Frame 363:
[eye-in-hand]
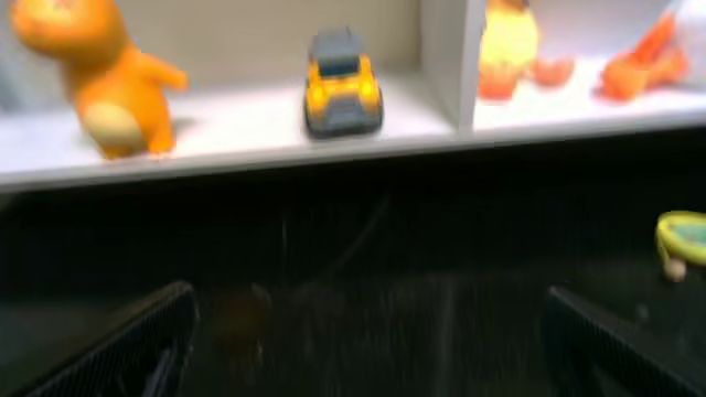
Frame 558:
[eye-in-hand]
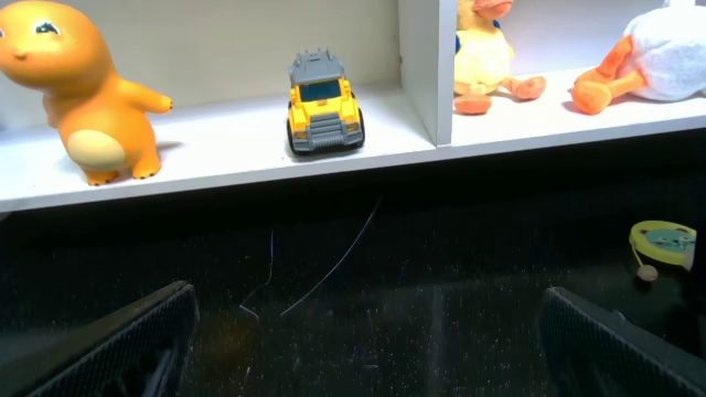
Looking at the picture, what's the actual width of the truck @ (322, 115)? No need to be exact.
0.05 m.

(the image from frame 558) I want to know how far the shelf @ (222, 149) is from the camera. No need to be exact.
0.33 m.

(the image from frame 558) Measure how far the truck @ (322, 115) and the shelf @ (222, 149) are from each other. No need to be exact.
0.11 m.

